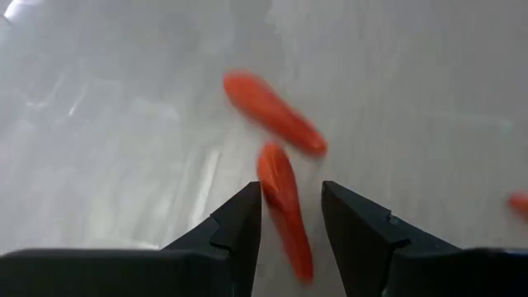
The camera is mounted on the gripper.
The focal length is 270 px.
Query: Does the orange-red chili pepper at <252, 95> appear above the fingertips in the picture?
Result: yes
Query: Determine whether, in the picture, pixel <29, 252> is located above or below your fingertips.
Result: below
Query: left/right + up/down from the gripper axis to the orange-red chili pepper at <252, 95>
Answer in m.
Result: left 0.017, then up 0.036
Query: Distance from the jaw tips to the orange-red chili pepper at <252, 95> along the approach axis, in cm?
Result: 3.8
